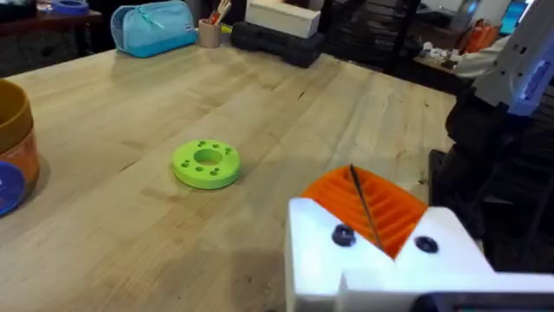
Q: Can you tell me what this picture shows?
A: A white and orange gripper is over a light wooden table with a round green object on it, with a light blue pouch, a cup of utensils and other clutter around the edges.
Q: How far is the spot located at x=17, y=130 away from the lime-green disc located at x=206, y=163? Tell me briefly.
A: About 20.4 centimetres apart.
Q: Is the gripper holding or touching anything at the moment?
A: No, the gripper doesn't appear to be holding or touching anything.
Q: Need depth of the spot at pixel x=116, y=81 from the camera. Answer in a sentence.
A: It's about 59.0 centimetres away.
Q: Quick one: depth of the spot at pixel x=151, y=152? Tell me briefly.
A: 43.8 centimetres.
Q: What's farther from the viewpoint: the spot located at x=17, y=130 or the lime-green disc located at x=206, y=163? Answer in a sentence.
A: The lime-green disc is more distant.
